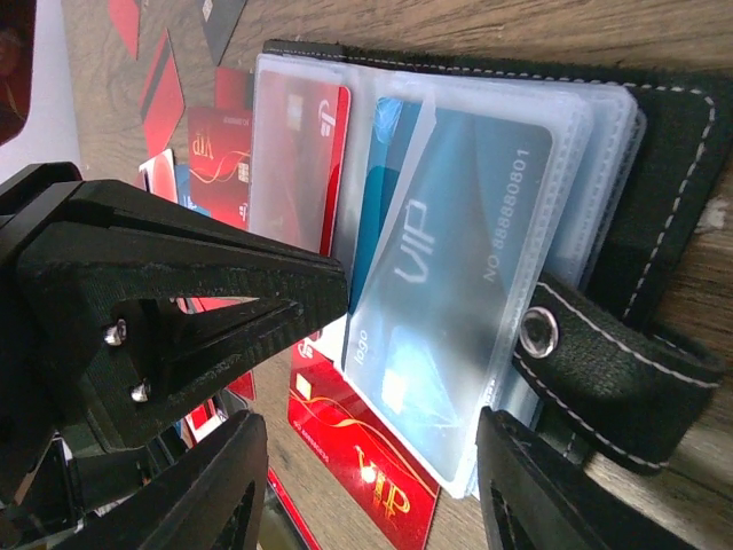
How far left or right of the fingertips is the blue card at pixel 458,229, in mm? 19 mm right.
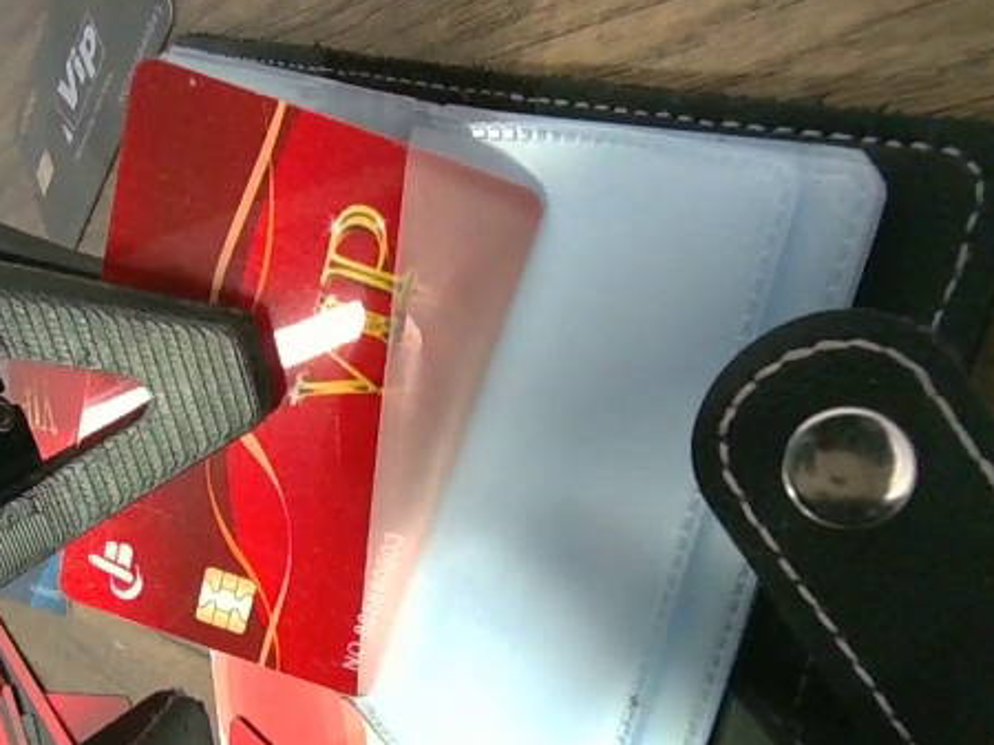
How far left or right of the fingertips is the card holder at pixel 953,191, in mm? 43 mm right.
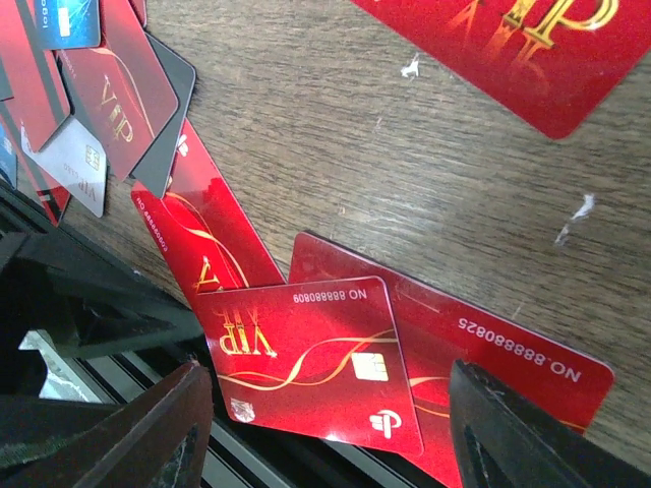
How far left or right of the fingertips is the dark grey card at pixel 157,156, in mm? 68 mm left.
